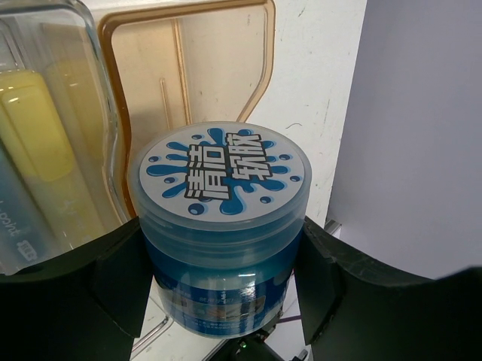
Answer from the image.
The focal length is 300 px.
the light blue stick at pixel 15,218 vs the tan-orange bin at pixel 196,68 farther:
the tan-orange bin
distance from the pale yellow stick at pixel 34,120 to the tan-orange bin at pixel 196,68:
10.0 centimeters
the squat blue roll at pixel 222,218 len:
9.0 centimeters
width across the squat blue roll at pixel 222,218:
6.0 centimeters
